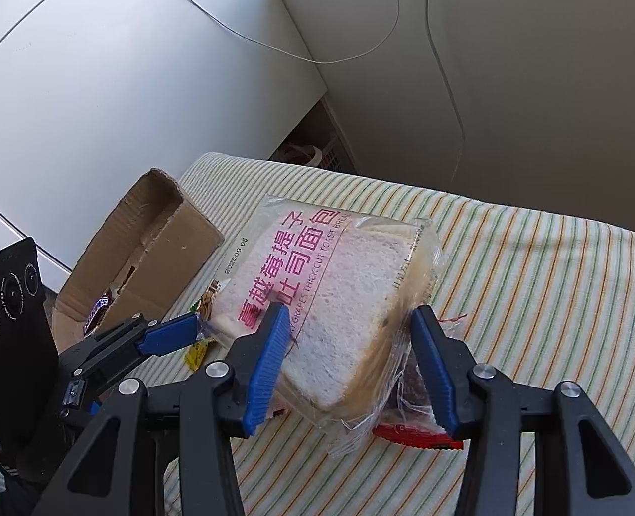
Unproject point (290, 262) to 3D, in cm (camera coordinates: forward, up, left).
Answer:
(13.8, -0.2, 1.2)

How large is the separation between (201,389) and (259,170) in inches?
11.81

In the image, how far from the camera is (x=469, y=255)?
0.599ft

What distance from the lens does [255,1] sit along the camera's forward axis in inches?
16.31

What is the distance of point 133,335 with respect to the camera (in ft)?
0.519

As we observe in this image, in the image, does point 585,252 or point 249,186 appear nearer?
point 585,252

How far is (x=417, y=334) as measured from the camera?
101mm

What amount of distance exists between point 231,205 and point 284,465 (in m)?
0.259

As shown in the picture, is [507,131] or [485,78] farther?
[507,131]

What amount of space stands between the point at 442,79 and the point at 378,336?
50.4cm

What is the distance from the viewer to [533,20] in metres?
0.242

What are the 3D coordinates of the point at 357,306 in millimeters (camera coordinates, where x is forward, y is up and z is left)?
(111, -18, -14)

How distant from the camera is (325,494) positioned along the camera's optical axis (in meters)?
0.147

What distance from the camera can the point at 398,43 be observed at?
0.417m

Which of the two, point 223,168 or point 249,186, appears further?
point 223,168

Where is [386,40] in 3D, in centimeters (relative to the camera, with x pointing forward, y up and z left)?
(42.7, 37.7, -11.2)

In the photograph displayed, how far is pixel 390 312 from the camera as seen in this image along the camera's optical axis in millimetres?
103

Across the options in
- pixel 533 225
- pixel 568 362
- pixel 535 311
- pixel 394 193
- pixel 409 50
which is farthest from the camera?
pixel 409 50

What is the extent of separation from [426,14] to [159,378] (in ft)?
1.920

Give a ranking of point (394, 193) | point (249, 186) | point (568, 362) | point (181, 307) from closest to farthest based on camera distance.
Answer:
point (568, 362) < point (394, 193) < point (181, 307) < point (249, 186)

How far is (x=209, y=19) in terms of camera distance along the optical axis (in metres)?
0.376

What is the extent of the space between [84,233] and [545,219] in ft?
1.752

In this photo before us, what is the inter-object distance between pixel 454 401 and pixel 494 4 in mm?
477
